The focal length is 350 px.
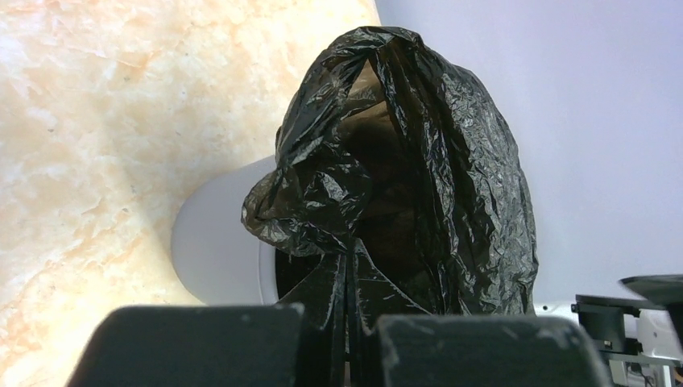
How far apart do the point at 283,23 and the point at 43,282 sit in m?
0.49

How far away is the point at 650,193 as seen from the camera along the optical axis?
639 millimetres

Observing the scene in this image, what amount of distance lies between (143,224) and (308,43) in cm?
41.2

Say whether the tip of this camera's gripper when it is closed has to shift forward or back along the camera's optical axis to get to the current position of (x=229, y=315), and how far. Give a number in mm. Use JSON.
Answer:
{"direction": "back", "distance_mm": 115}

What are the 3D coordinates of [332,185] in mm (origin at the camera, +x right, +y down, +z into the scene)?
(-6, -3, 129)

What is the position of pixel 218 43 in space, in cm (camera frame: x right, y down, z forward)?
(-18.8, -21.8, 50.4)

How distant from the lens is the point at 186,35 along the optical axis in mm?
472

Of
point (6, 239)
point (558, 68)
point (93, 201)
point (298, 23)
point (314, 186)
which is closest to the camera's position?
point (314, 186)

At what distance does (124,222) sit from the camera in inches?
16.05

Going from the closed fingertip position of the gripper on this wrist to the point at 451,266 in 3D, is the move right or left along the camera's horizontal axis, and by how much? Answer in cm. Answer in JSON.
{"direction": "right", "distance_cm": 4.6}

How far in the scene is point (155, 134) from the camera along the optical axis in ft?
1.43

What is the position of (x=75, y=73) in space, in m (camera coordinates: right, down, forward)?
(-0.303, -0.133, 0.383)

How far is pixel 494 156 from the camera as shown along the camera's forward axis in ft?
0.52

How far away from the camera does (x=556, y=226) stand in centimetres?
77.2

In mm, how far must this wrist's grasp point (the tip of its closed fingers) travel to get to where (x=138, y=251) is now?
371

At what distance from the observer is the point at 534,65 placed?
685 mm

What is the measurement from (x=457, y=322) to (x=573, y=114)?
787 millimetres

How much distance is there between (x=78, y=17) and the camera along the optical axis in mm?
387

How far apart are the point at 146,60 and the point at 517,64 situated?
2.180ft

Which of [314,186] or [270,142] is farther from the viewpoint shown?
[270,142]

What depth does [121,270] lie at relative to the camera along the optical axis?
15.83 inches

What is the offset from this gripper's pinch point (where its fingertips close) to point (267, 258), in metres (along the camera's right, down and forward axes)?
(-0.054, 0.024, 0.086)

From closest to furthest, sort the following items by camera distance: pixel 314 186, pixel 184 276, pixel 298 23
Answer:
pixel 314 186 → pixel 184 276 → pixel 298 23

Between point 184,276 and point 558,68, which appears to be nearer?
point 184,276

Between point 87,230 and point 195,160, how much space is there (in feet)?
0.49

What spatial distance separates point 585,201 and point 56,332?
0.88m
